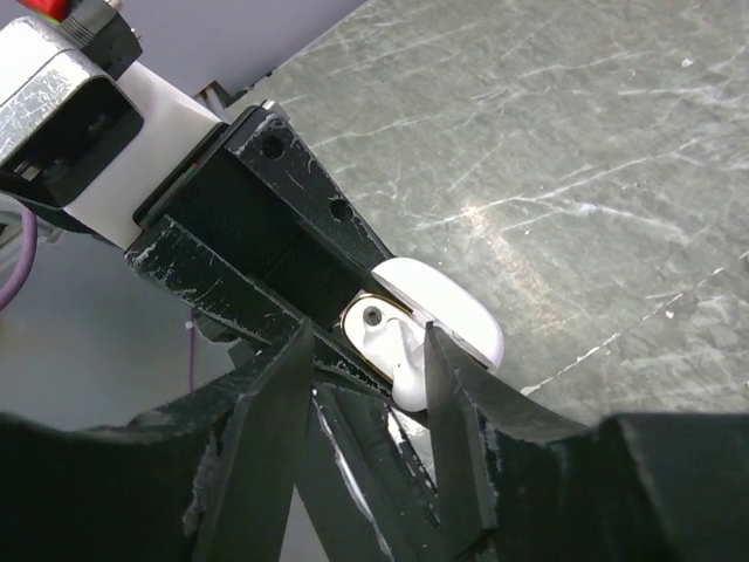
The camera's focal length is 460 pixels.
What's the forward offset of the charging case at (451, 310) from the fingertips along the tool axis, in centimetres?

0.6 centimetres.

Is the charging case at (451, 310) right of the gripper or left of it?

Right.

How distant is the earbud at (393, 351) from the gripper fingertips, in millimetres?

15 millimetres.

